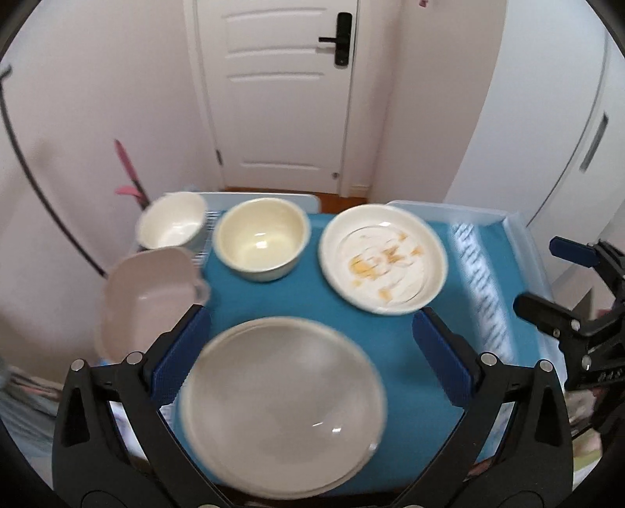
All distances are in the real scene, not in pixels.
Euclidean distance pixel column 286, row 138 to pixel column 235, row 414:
1.148 metres.
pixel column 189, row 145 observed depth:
0.941 metres.
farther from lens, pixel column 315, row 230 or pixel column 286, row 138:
Pixel column 286, row 138.
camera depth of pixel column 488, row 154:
0.372 metres.
